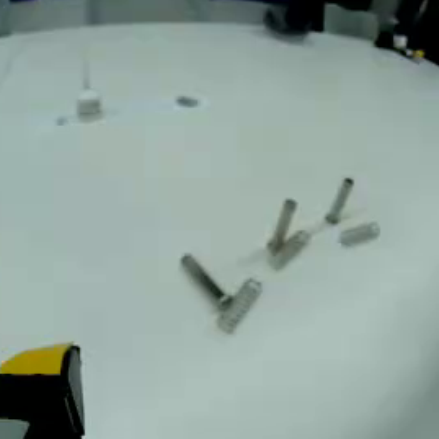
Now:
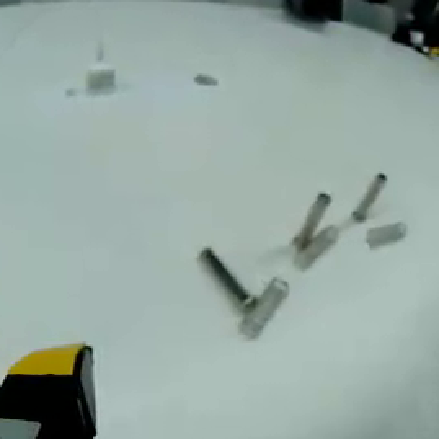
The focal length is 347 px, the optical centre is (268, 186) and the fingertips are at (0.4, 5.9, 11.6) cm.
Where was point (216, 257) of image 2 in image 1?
[195, 260]
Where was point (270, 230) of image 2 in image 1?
[245, 236]
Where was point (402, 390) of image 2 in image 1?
[377, 386]
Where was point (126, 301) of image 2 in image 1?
[114, 305]
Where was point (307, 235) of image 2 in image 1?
[280, 239]
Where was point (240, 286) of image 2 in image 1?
[216, 285]
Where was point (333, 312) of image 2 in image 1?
[306, 308]
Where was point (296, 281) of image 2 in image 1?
[269, 281]
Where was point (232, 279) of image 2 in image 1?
[209, 279]
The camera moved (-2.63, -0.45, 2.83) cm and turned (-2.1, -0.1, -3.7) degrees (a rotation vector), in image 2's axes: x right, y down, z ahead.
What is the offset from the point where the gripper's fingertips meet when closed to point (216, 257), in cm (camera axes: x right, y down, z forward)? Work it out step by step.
Match in image 1: (195, 260)
Lens distortion: too large to triangulate
Depth by eye ~ 27.4 cm
Right of the camera = (x - centre x) * depth / focal length = (216 - 268) * 27.4 / 347 = -4.1 cm
Down from the camera = (y - centre y) * depth / focal length = (257 - 186) * 27.4 / 347 = 5.6 cm
Offset = (right, down, depth) - fingertips = (-4.1, 5.6, 27.4) - (0.4, 5.9, 11.6) = (-4.5, -0.3, 15.8) cm
Is that point where the fingertips would close? no
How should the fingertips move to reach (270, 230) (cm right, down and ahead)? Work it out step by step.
Match in image 1: (245, 236)
Lens distortion: small
Without the rotation = (245, 236) rotated by (2.1, 0.1, 3.7) degrees = (243, 222)
Disparity in x = 243 - 270 = -27 px
Pixels from centre = 243 - 268 = -25 px
Depth = (focal length * move right - pixels from centre * move ahead) / disparity = (347 * (-2.63) - (-25) * 2.83) / (-27) = (-912.61 - (-70.75)) / (-27) = -841.86 / (-27) = 31.2 cm
Right of the camera = (x - centre x) * depth / focal length = (270 - 268) * 31.2 / 347 = 0.2 cm
Down from the camera = (y - centre y) * depth / focal length = (230 - 186) * 31.2 / 347 = 4.0 cm
Offset = (right, down, depth) - fingertips = (0.2, 4.0, 31.2) - (0.4, 5.9, 11.6) = (-0.2, -1.9, 19.6) cm
Is that point where the fingertips would close? no
